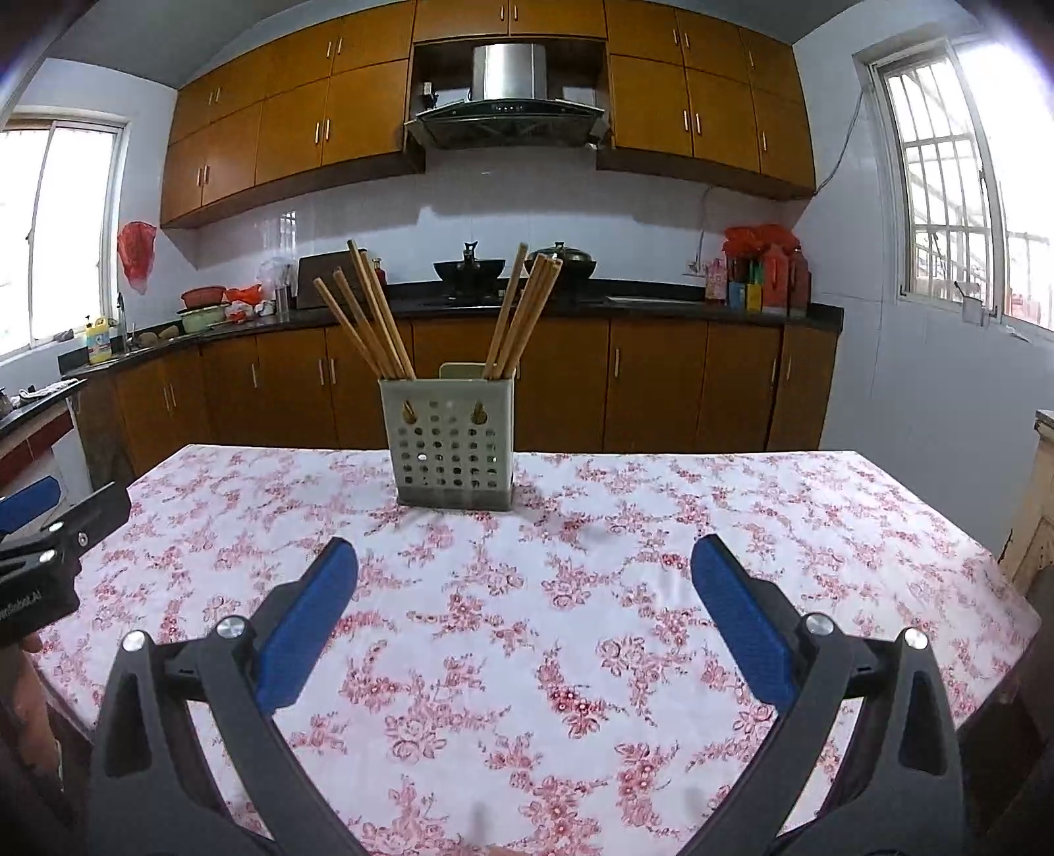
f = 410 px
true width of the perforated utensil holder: 5 inches
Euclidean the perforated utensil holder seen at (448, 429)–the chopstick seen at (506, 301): 6 inches
